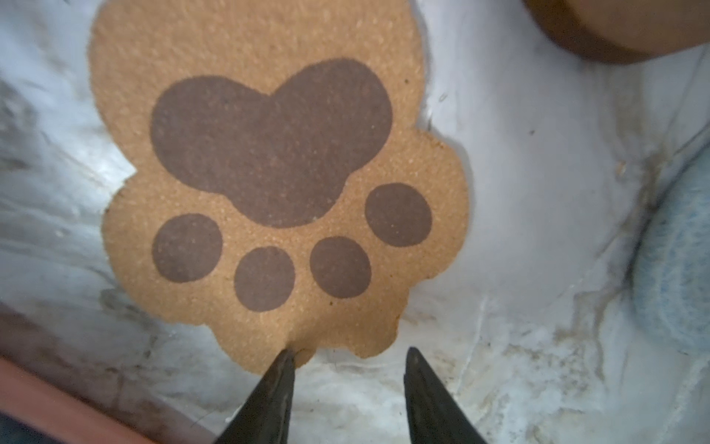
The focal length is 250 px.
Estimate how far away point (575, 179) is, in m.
0.094
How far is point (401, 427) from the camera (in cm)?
12.4
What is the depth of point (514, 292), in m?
0.106
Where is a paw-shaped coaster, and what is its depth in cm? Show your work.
Position in the image: (269, 154)
Endpoints: (120, 191), (461, 165)
Span in the image = √((461 − 120)² + (191 − 165)²) = 342 px
True span ≈ 10.5 cm
Distance from the camera = focal length × true span / span in the image = 250 × 10.5 / 342 = 7.7 cm
